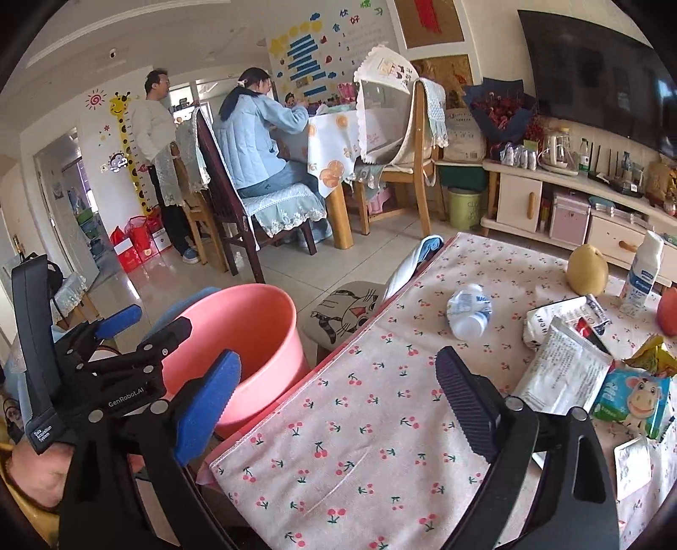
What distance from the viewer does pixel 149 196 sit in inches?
92.33

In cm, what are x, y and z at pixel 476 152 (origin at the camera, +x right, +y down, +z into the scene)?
(77.9, -73.1, 122.1)

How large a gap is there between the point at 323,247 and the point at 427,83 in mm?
1124

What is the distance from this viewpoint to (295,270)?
143.5cm

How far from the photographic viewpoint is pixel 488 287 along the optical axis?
1.159 feet

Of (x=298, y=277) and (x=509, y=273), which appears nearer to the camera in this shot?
(x=509, y=273)

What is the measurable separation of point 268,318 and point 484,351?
0.30m

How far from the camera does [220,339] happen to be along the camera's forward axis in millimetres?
389

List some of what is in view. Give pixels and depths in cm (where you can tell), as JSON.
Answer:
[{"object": "crushed plastic bottle", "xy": [467, 311]}, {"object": "cartoon-cow wrapper", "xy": [634, 393]}, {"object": "white printed pouch", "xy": [562, 372]}, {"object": "pink bin", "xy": [254, 321], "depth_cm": 39.7}, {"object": "desk", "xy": [338, 423], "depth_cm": 22.8}]

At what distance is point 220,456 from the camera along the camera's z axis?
20.3cm

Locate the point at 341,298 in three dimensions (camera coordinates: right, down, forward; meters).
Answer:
(0.003, 0.051, 0.715)

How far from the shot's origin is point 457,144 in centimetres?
128.2

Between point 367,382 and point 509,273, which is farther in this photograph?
point 509,273

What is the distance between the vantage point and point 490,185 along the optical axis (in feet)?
3.94

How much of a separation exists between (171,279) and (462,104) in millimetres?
2419

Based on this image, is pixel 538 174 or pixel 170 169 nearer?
pixel 538 174

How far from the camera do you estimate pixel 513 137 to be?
3.324 feet

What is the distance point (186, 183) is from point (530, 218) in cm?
188.1
